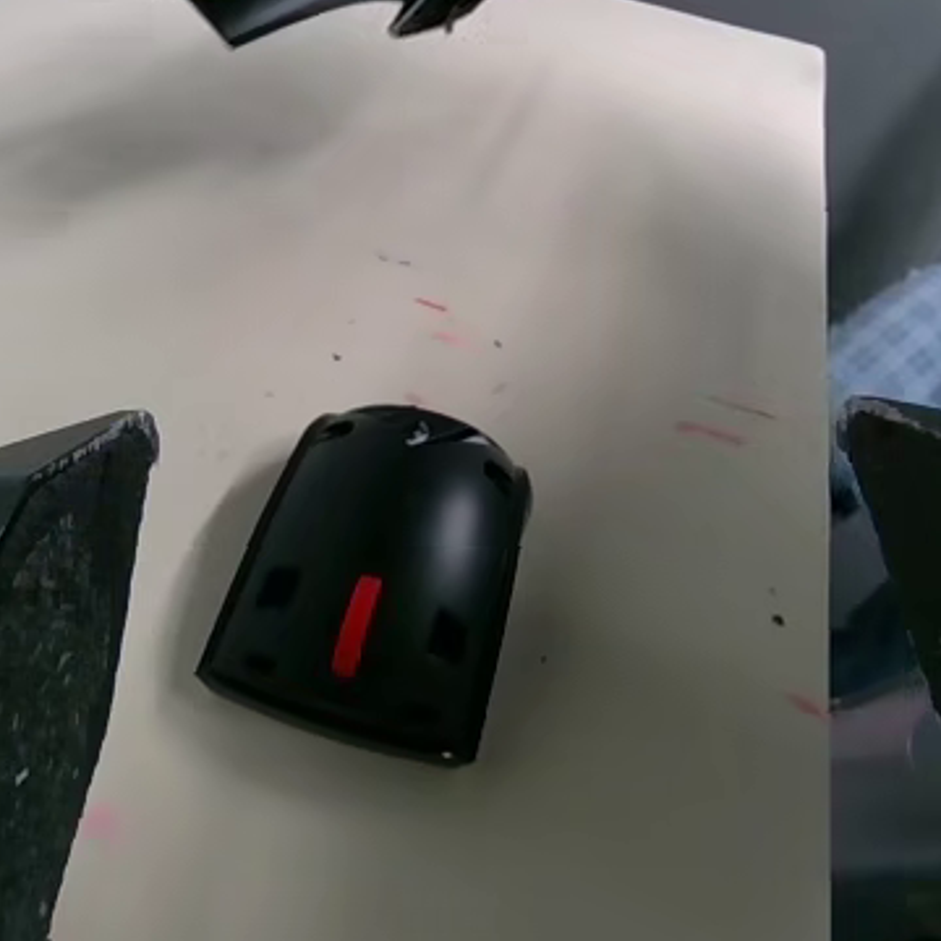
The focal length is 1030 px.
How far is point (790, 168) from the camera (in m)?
0.502
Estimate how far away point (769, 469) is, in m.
0.302
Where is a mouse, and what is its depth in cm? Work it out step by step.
Position in the image: (359, 631)
Opposite edges: (254, 531), (505, 614)
Span in pixels = √((505 - 254)² + (614 - 531)²) = 264 px
Actual span ≈ 5.6 cm
Depth = focal length · actual span / span in pixels = 1030 · 5.6 / 264 = 21.8 cm
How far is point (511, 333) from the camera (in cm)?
34.1
